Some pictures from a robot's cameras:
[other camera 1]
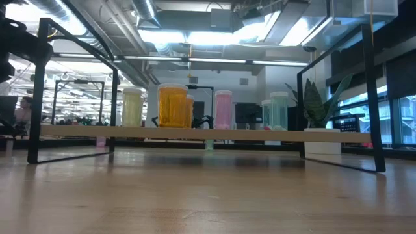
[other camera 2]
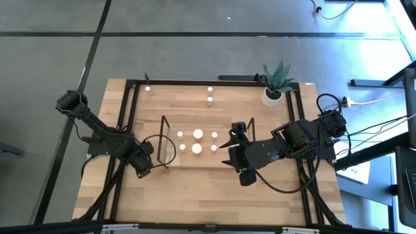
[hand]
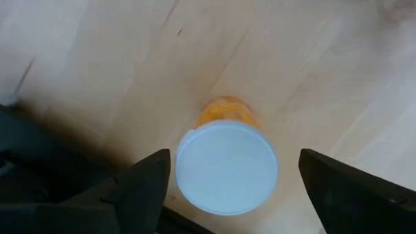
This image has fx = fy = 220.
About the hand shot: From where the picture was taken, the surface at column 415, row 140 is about 15 cm away.
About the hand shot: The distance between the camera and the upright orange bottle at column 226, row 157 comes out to 9 cm.
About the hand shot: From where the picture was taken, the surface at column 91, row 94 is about 16 cm away.
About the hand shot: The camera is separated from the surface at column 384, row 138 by 15 cm.
